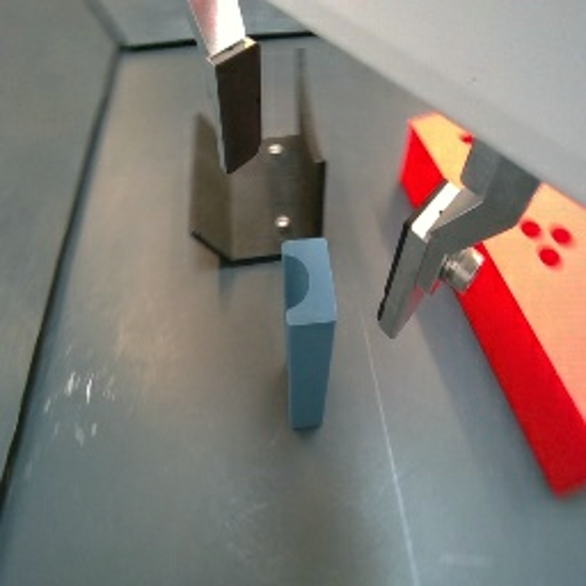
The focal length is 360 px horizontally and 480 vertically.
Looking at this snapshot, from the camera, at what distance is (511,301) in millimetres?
228

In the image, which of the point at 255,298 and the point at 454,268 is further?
the point at 255,298

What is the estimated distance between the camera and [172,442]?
0.240 m

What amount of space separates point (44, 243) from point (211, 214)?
14.1 centimetres

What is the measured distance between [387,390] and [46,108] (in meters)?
0.375

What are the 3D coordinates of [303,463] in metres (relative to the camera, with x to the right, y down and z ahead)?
(0.011, 0.082, 0.232)

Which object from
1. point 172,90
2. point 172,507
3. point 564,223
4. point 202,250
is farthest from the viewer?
point 172,90

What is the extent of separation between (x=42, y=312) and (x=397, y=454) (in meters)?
0.274

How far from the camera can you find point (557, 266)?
236 mm

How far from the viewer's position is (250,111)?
0.442ft

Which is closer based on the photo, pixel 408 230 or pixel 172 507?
pixel 408 230

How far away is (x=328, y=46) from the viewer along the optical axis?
462mm

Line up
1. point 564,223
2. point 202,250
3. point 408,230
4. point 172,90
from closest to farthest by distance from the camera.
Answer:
1. point 408,230
2. point 564,223
3. point 202,250
4. point 172,90

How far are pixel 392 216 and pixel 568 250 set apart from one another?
5.20 inches

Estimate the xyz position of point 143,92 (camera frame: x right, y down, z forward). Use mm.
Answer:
(-171, -182, 426)

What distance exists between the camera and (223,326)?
0.918 ft

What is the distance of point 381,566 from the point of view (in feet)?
0.674

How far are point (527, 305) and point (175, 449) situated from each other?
0.237 meters

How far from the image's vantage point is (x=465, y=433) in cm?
23.8

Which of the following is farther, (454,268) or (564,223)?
(564,223)

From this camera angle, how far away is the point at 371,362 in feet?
0.863

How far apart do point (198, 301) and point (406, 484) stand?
18.3cm

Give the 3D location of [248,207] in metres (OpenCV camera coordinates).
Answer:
(-0.035, -0.060, 0.327)
